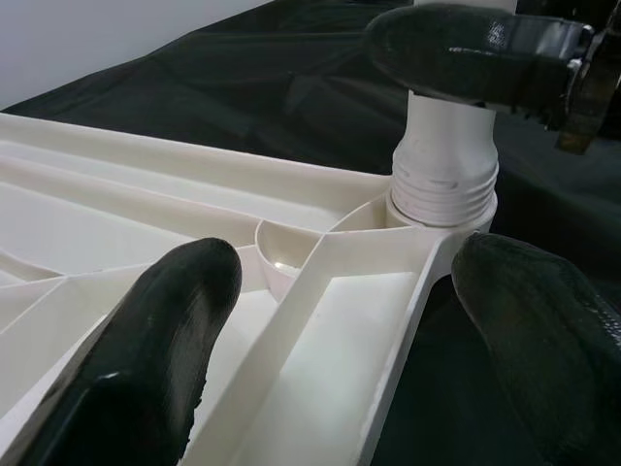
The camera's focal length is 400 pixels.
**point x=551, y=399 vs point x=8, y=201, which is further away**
point x=8, y=201

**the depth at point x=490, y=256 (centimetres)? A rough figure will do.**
8 cm

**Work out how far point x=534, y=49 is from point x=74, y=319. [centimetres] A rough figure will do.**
22 cm

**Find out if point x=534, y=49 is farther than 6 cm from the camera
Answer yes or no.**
yes

